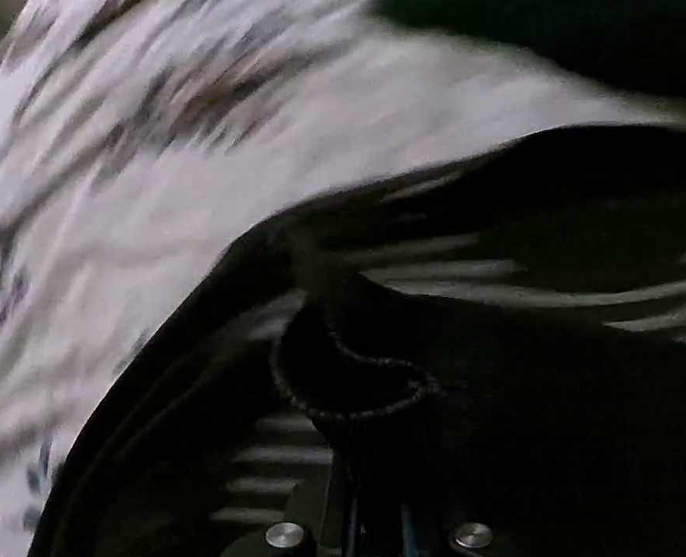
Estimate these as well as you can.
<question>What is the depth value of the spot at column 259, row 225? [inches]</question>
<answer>12.6 in</answer>
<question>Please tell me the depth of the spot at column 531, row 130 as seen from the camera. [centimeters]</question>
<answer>32.6 cm</answer>
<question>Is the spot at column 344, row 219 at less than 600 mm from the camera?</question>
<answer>Yes</answer>
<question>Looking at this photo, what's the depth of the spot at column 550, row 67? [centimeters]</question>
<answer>35.1 cm</answer>
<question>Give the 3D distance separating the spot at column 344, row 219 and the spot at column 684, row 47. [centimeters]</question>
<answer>28.1 cm</answer>
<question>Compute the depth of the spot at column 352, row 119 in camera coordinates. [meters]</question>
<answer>0.377 m</answer>
